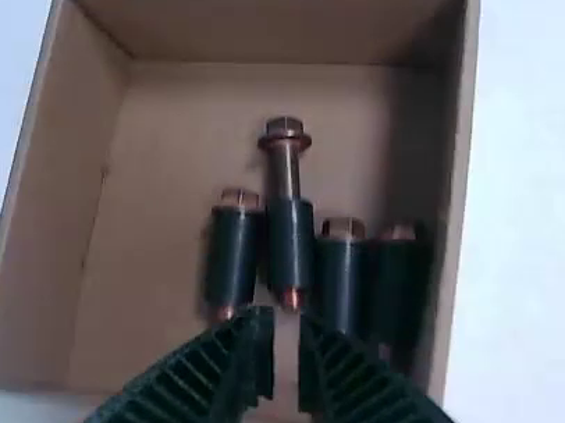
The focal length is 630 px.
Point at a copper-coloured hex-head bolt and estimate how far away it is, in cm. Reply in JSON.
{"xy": [283, 141], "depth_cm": 23.5}
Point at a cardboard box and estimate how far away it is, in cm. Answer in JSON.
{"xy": [163, 75], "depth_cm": 27.2}
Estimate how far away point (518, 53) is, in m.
0.24
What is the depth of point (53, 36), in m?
0.23
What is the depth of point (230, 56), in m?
0.26
